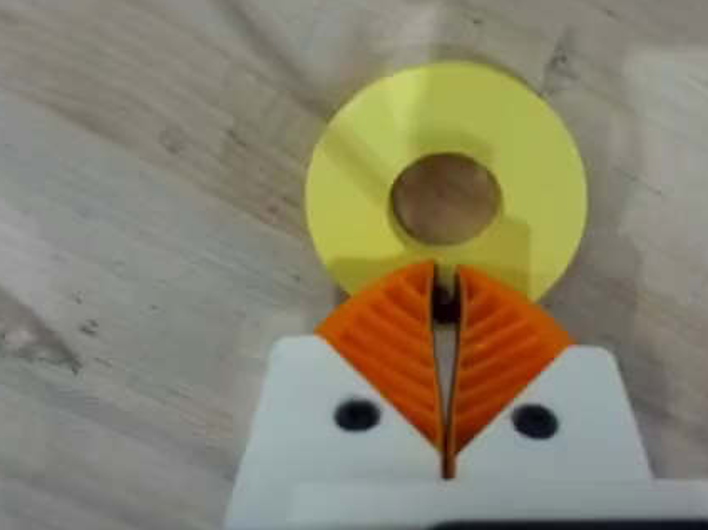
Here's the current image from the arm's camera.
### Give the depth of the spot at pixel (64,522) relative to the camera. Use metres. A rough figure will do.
0.29

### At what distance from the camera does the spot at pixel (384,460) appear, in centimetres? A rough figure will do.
13

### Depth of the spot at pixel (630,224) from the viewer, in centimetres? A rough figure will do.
20

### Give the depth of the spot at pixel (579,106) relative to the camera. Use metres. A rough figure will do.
0.19

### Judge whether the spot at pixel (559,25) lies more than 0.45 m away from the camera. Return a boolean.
False

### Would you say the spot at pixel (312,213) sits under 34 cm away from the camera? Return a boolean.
True

